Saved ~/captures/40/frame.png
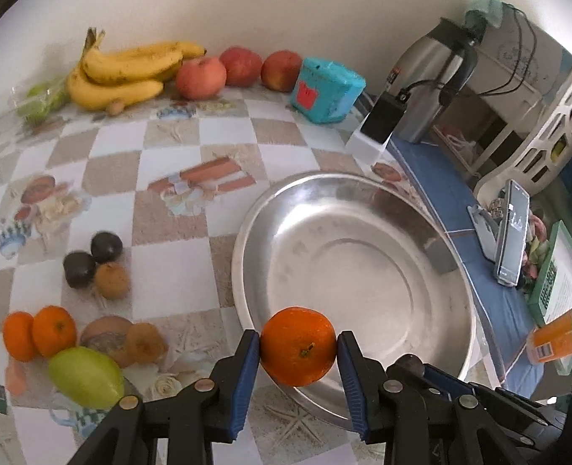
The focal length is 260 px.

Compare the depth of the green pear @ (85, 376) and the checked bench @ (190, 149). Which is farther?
I'd go with the checked bench.
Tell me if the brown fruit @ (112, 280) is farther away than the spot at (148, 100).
Nope
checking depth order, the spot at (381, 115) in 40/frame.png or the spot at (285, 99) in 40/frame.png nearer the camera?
The spot at (381, 115) in 40/frame.png, by the look of it.
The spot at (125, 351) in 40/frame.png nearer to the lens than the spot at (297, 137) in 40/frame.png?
Yep
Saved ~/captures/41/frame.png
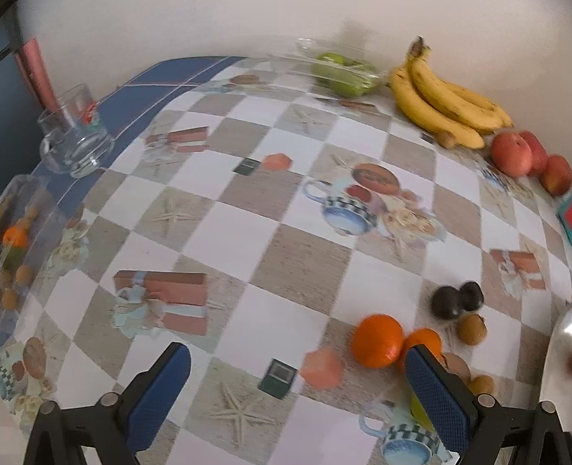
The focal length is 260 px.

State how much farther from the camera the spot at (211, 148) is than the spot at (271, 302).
The spot at (211, 148) sits 0.094 metres further back.
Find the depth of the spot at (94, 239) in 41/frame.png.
Depth: 0.218 metres.
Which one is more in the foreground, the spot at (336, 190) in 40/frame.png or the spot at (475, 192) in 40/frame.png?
Pretty sure it's the spot at (336, 190) in 40/frame.png.
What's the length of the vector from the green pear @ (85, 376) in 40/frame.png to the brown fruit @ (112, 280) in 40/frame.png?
I'd say 0.068 metres.
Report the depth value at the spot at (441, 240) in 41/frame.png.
0.217 metres.
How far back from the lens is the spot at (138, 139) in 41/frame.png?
Looks like 0.302 metres.
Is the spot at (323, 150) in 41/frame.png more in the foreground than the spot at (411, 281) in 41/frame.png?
Nope
